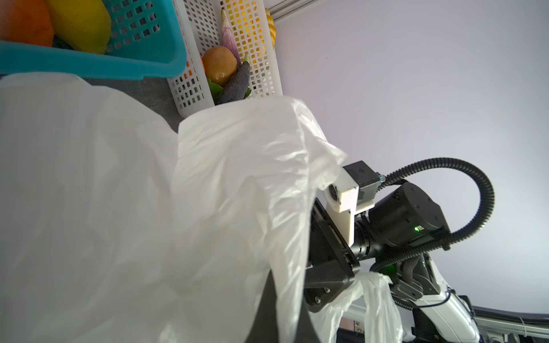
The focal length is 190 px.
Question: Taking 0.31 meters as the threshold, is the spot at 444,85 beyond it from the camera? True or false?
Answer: true

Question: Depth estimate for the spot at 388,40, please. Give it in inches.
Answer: 23.1 inches

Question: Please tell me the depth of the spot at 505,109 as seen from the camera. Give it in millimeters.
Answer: 517 millimeters

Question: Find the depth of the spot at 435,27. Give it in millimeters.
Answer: 539 millimeters

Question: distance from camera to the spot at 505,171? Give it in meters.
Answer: 0.541 meters

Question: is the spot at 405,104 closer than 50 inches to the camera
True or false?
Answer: true

